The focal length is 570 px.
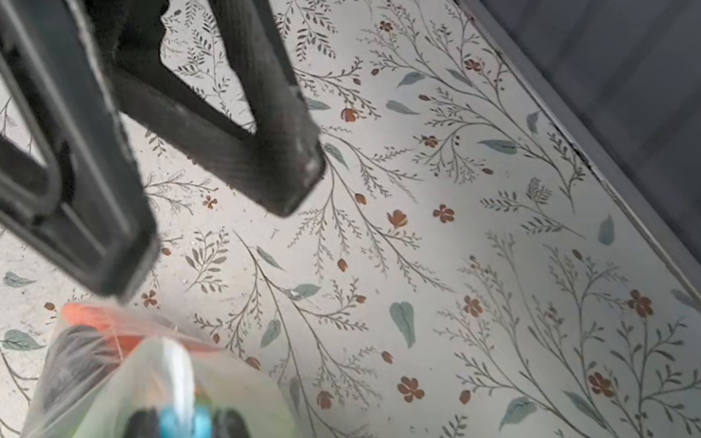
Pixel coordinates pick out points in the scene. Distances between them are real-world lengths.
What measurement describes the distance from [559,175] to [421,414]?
0.801ft

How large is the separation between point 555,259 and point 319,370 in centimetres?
21.3

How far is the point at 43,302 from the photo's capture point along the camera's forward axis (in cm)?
40.6

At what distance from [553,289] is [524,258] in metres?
0.028

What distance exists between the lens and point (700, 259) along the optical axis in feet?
1.909

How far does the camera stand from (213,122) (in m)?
0.119

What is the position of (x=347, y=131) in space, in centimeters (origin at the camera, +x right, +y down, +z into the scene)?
(-0.7, -7.7, 54.6)

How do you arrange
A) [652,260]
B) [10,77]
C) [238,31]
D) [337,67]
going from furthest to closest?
[337,67] → [652,260] → [238,31] → [10,77]

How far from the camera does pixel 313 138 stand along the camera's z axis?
108 millimetres

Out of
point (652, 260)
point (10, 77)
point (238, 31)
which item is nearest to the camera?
point (10, 77)

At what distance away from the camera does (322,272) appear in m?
0.473

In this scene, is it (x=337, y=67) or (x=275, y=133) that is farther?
(x=337, y=67)

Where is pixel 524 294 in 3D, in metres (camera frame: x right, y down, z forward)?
(0.122, 0.049, 0.505)

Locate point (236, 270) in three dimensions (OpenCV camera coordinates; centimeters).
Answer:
(-9.2, 3.7, 45.6)

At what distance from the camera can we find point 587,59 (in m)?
0.609

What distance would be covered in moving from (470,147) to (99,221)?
515 millimetres

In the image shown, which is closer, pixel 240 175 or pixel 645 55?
pixel 240 175

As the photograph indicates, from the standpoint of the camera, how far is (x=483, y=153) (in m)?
0.567

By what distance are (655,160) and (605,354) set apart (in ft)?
0.602

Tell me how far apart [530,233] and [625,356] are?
0.321 ft

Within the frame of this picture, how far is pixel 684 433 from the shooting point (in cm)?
48.2

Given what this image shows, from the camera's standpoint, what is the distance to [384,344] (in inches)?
18.05

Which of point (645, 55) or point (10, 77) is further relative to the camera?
point (645, 55)
